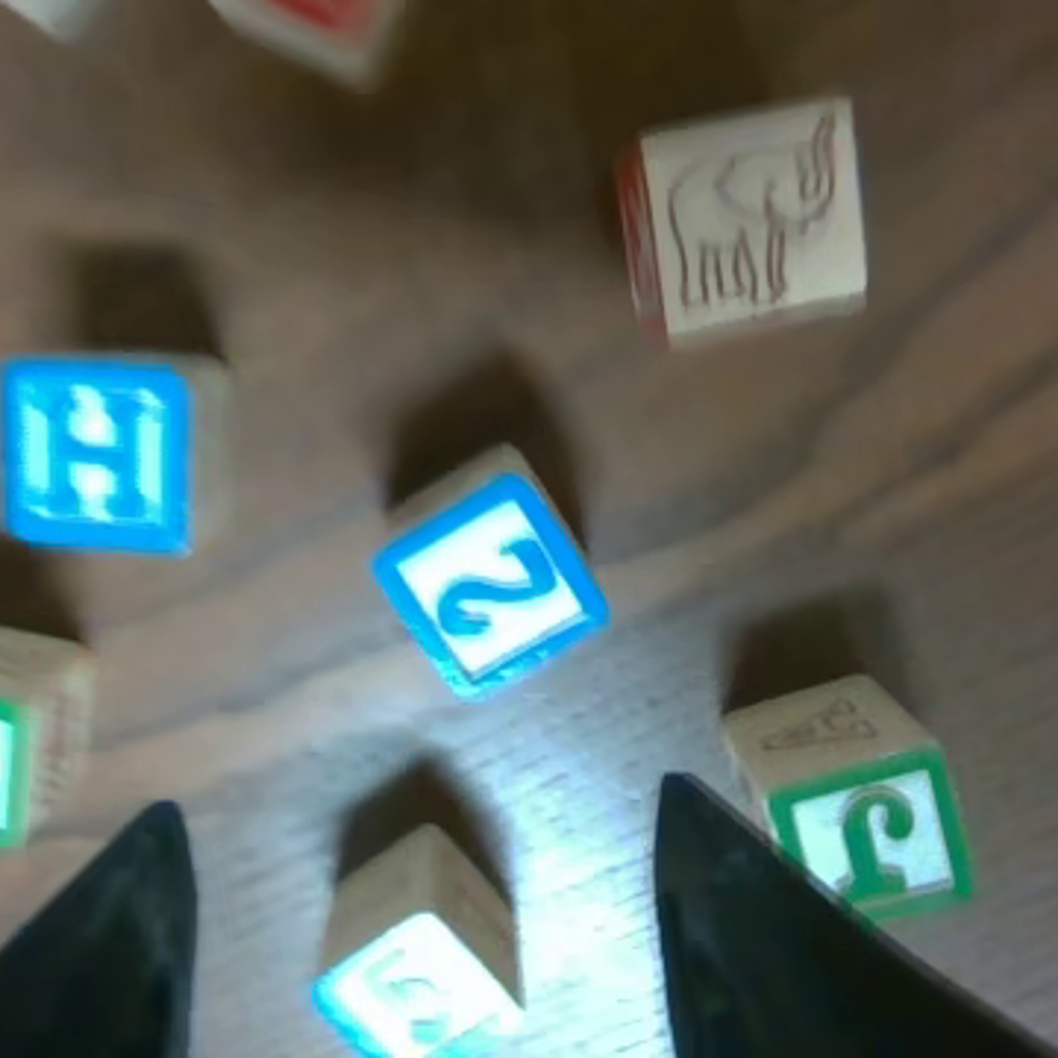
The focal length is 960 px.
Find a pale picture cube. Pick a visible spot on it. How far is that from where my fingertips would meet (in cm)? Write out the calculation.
Where the fingertips would meet: pixel (394, 874), depth ~ 9.5 cm
Pale picture cube: pixel (839, 759), depth ~ 16.2 cm
Forward = object depth - fingertip depth = 16.2 - 9.5 = 6.7 cm
Right of the fingertips ~ 7.6 cm
Down from the fingertips ~ 0.5 cm
Distance = sqrt(forward**2 + right**2 + down**2) = sqrt(6.7**2 + 7.6**2 + 0.5**2) = 10.1 cm
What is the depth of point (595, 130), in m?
0.170
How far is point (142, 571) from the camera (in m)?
0.193
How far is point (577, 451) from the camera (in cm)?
18.2
